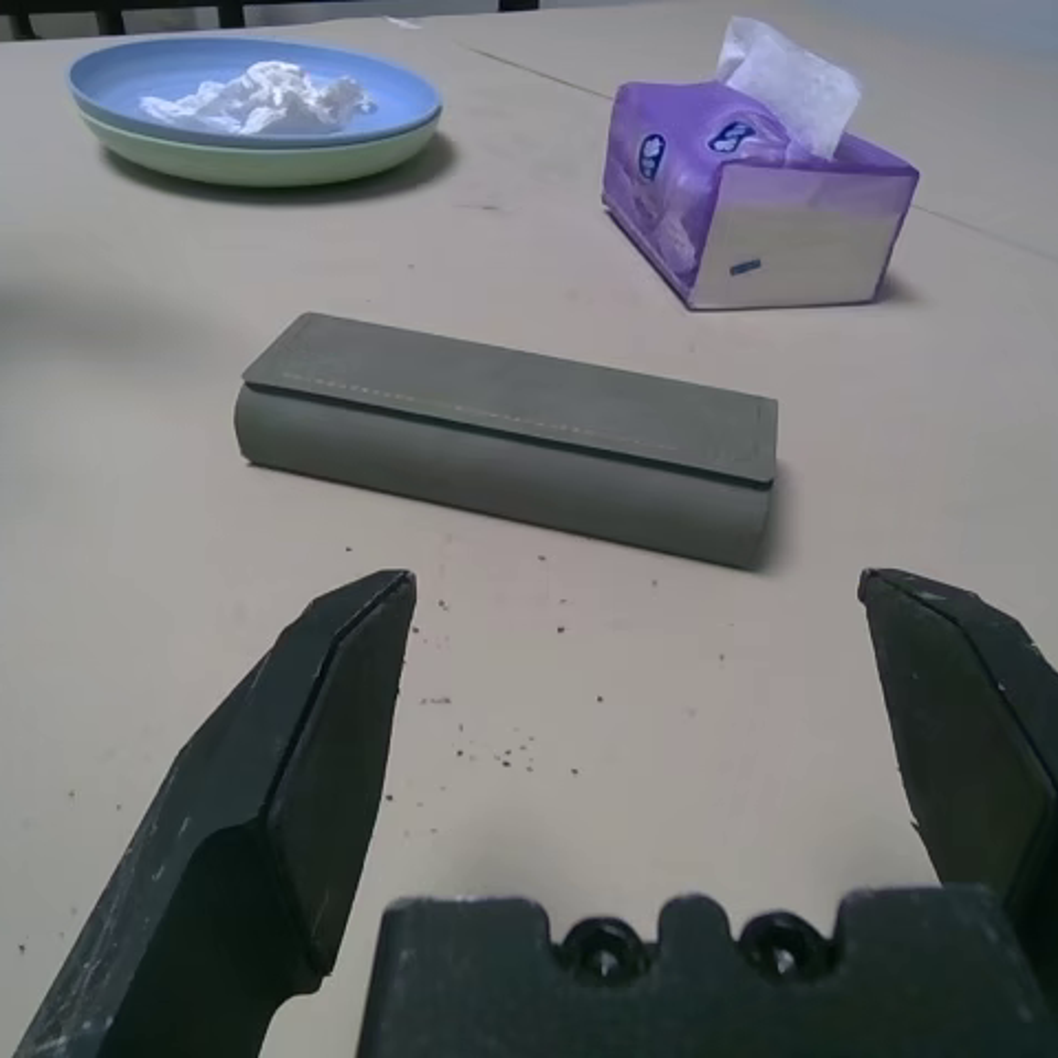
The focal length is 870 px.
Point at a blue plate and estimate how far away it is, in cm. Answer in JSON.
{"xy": [109, 78], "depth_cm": 46.4}
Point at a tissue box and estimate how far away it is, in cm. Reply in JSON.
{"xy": [746, 221], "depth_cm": 35.3}
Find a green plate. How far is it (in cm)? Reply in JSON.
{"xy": [236, 166], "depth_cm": 41.2}
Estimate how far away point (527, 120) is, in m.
0.582
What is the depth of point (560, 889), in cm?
16.2
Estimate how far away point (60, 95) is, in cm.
51.5
